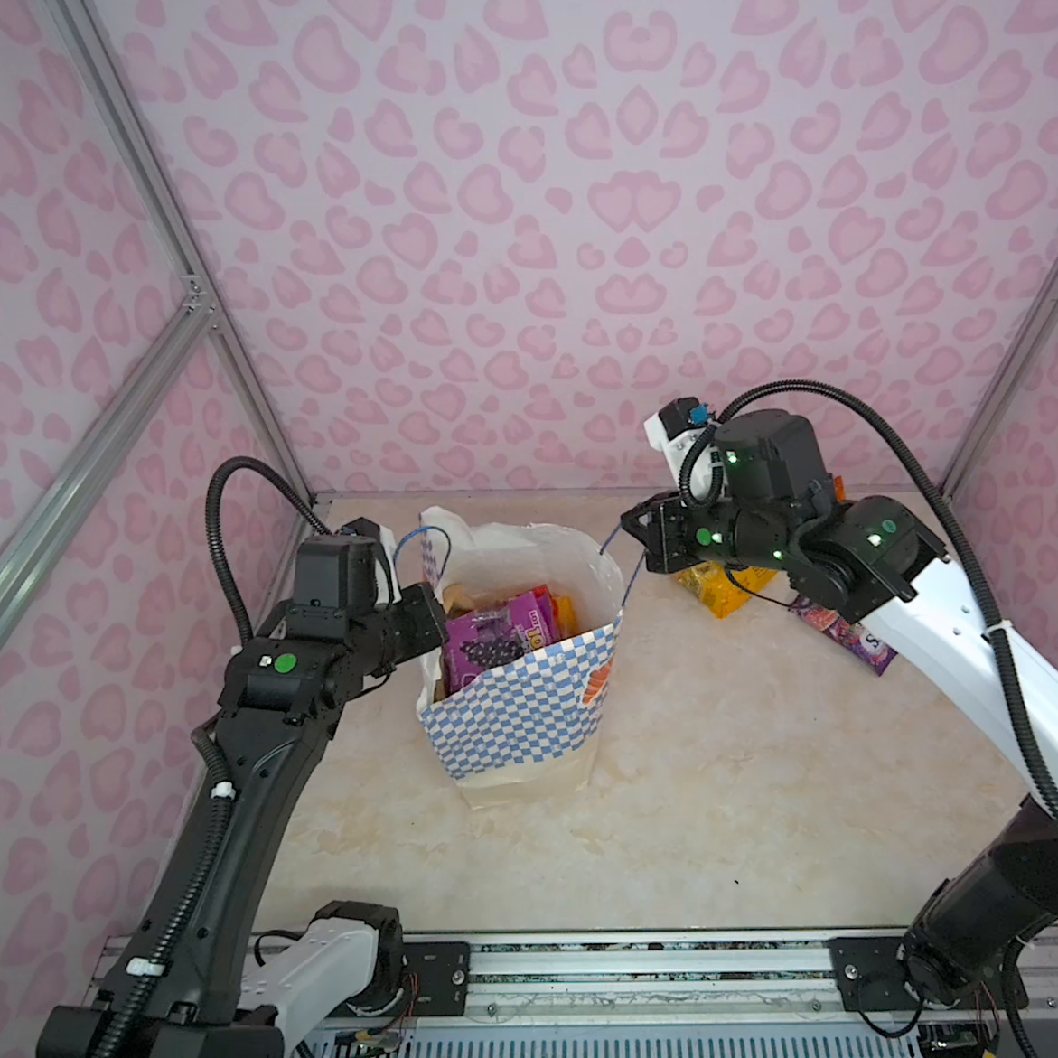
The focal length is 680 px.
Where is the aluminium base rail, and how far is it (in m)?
(529, 983), 0.761 m
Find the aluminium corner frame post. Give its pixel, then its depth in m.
(123, 106), 0.757 m
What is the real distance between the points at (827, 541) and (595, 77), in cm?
64.7
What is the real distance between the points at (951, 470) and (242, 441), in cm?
121.6
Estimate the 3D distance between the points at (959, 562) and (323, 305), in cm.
89.8
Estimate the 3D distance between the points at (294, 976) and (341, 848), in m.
0.331
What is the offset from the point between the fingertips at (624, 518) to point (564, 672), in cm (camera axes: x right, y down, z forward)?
-6.2, 16.2, 3.3
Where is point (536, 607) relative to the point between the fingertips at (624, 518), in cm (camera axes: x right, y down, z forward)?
-9.9, 10.0, 11.5
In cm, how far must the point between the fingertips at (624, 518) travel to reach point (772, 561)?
19.2
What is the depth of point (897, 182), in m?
0.873
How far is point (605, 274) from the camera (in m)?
0.959
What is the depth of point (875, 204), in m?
0.892
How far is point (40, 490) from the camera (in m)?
0.688
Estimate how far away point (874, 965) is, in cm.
75.1
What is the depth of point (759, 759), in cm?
91.6
